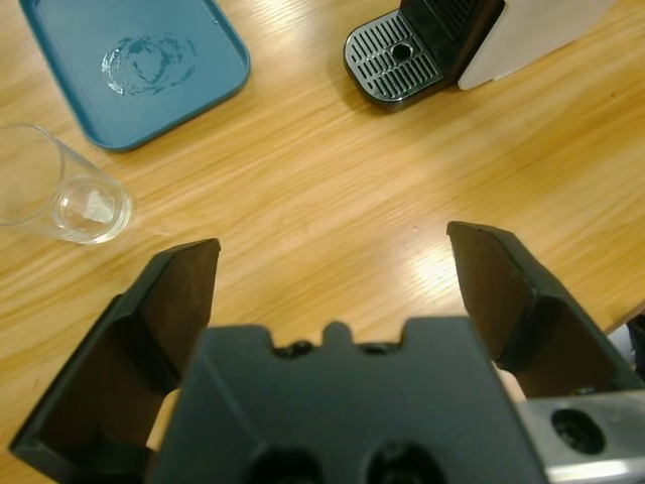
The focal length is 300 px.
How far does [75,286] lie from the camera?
0.867 feet

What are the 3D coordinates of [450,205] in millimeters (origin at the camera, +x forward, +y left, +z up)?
(291, -118, 55)

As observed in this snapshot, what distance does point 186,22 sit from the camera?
0.973 feet

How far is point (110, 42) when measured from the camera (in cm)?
29.0

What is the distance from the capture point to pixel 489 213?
29.2 cm

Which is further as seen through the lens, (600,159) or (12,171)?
(600,159)

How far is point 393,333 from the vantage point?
10.70 inches

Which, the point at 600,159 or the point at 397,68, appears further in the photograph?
the point at 600,159

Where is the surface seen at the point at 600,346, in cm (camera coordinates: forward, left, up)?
(6.1, -5.6, -1.8)

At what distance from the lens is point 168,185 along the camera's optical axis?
0.916ft

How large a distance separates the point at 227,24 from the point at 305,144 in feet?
0.462

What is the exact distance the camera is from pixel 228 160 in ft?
0.934

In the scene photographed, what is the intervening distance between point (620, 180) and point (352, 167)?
0.918 ft

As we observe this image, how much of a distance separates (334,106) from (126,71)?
20.5cm

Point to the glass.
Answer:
[59, 193]

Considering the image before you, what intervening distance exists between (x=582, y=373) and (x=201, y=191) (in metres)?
0.292

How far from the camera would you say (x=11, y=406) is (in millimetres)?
249

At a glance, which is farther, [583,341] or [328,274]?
[328,274]
